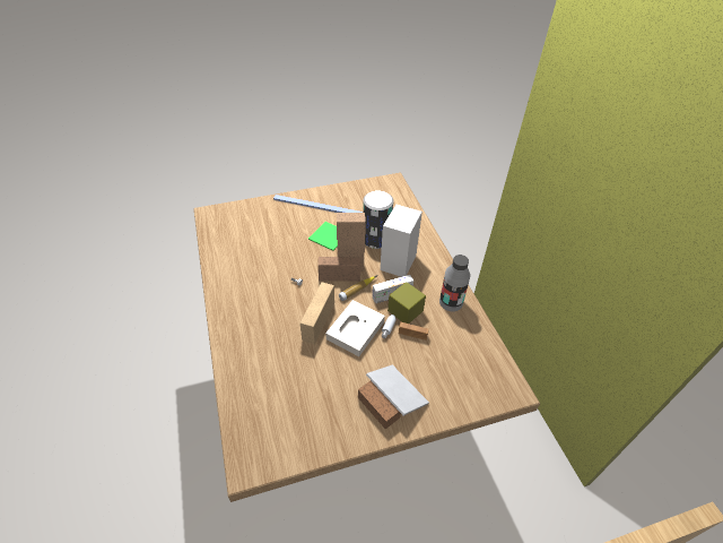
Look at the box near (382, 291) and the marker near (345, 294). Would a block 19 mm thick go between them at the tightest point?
yes
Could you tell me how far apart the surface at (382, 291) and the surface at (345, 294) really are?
approximately 78 mm
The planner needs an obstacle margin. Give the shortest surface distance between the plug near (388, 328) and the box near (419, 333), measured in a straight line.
approximately 12 mm
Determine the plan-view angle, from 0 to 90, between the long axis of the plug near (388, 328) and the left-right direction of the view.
approximately 68°
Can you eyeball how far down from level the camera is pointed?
approximately 47°
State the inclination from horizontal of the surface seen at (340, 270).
approximately 89°
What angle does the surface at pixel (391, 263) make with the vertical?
approximately 0°
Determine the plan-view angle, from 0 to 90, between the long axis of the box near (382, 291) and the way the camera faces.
approximately 67°
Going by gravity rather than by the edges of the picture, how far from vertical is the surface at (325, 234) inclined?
approximately 90°
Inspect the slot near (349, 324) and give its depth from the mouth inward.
approximately 12 mm
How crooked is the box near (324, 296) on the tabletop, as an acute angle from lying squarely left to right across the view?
approximately 72°
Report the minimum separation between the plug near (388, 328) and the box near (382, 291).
approximately 46 mm
